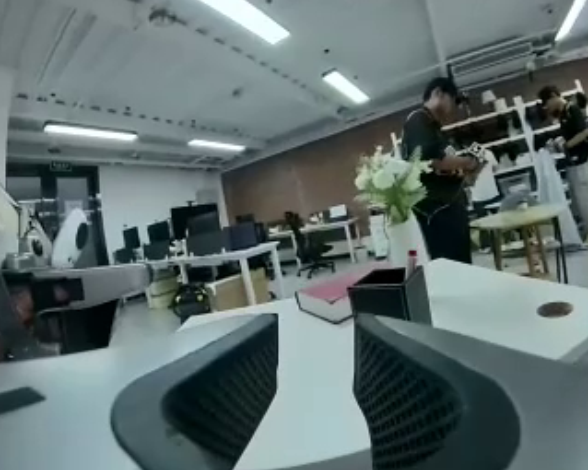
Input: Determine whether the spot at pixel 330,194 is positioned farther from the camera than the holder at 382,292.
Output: yes
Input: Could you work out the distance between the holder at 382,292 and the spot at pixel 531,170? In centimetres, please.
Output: 430.7 cm
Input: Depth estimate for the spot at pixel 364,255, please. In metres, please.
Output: 4.763 m
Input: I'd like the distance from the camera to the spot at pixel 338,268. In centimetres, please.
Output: 458.6 cm
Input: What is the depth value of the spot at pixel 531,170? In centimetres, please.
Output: 308.1 cm
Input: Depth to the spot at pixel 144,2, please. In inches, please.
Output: 63.8 in
